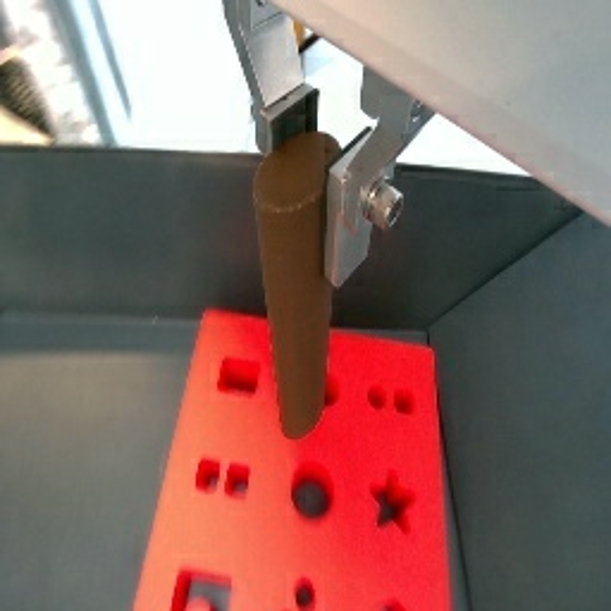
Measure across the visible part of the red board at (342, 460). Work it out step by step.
Actual size ≈ 22.9 cm
Edges: (170, 460), (440, 460)
Apparent size = 440 - 170 = 270 px
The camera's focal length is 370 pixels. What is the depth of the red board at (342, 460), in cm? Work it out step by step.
Depth = focal length * actual size / apparent size = 370 * 22.9 / 270 = 31.4 cm
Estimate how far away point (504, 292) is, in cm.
37.2
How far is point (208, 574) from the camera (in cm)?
27.6
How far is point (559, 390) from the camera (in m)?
0.312
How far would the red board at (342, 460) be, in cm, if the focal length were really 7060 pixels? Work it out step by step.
Depth = focal length * actual size / apparent size = 7060 * 22.9 / 270 = 598.8 cm
